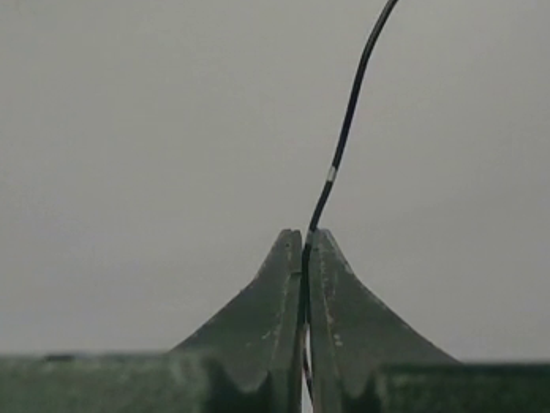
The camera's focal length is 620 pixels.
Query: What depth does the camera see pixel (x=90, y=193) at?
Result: 759 mm.
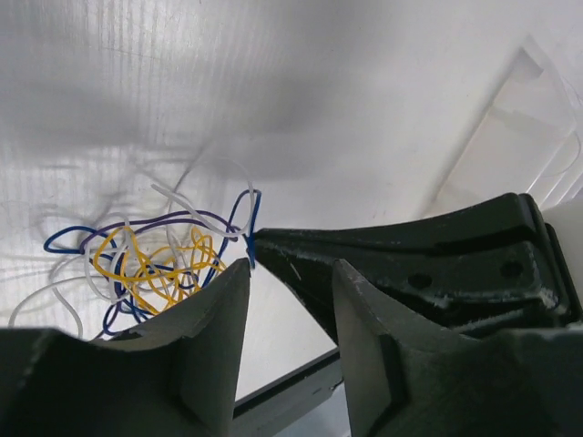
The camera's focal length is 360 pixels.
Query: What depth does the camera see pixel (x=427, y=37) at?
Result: 240 mm.
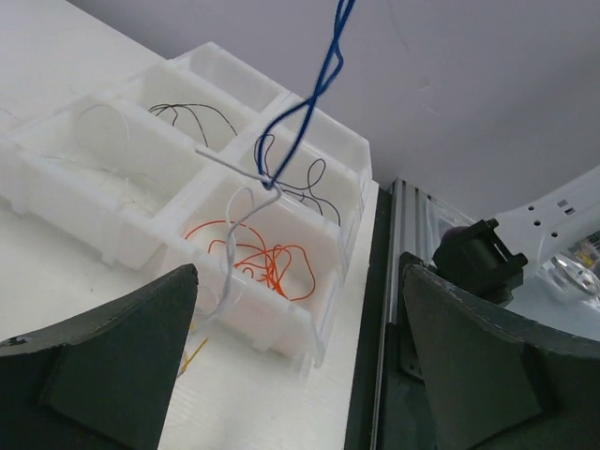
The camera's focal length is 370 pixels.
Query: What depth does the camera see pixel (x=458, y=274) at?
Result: 388 mm.
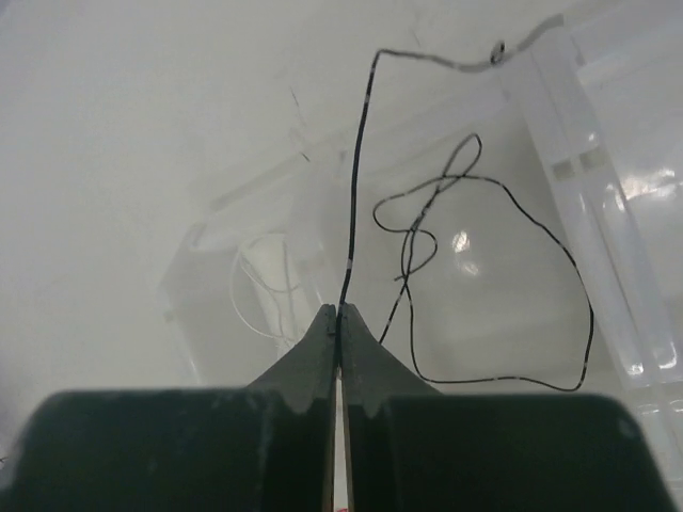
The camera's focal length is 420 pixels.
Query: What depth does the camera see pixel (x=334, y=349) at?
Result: 101 mm.
